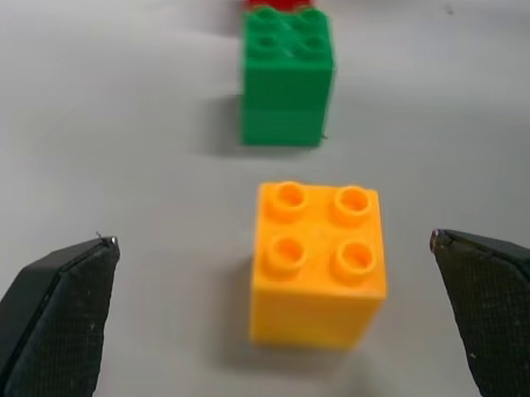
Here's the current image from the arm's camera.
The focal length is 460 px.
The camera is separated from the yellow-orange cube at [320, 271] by 107mm.
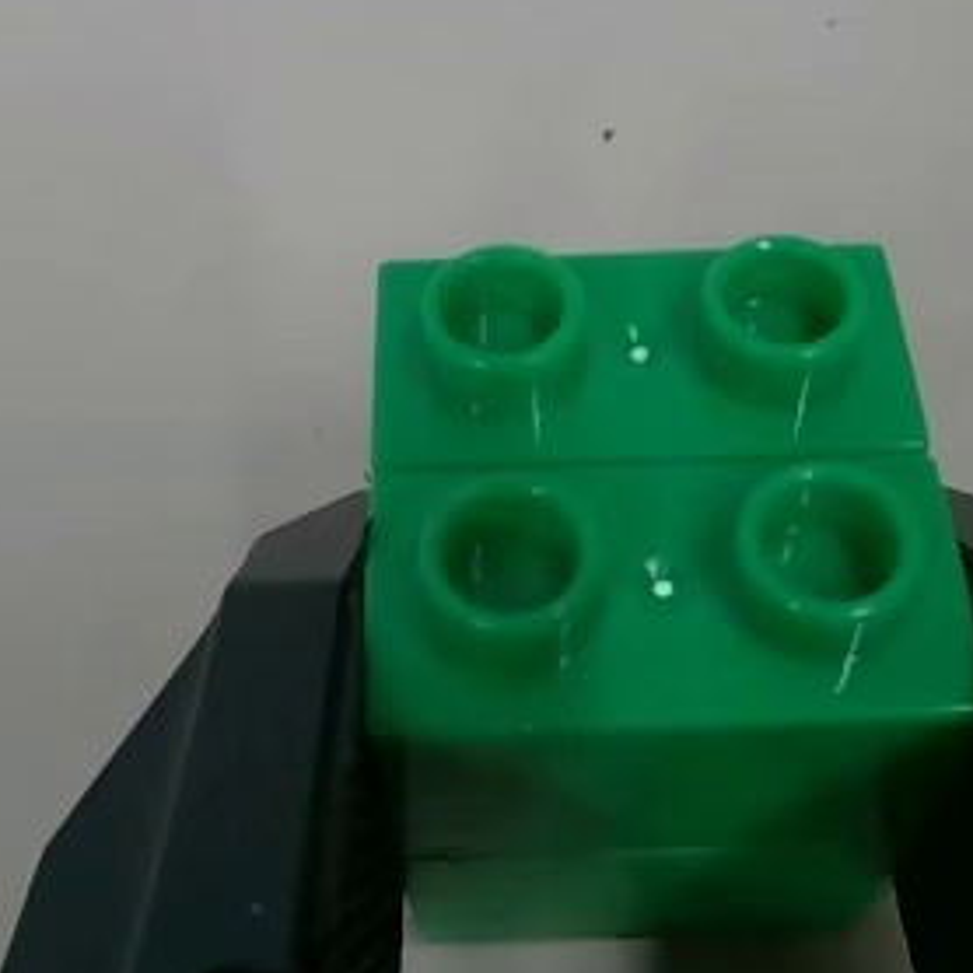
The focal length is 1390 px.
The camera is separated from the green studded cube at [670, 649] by 74mm.
